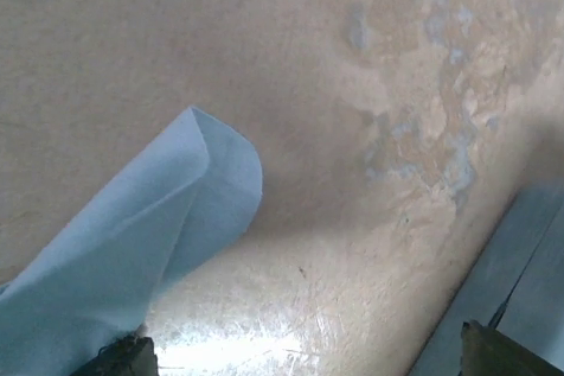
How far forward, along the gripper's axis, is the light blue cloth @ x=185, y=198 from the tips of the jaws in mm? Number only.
11
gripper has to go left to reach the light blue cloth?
Yes
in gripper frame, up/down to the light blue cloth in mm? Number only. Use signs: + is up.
31
